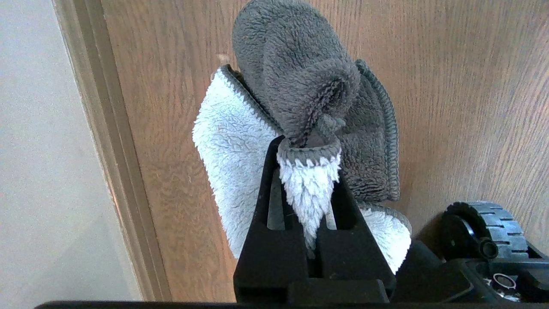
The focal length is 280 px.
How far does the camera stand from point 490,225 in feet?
1.283

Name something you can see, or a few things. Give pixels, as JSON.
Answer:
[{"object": "black wheel", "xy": [485, 227]}, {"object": "cloth", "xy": [296, 77]}]
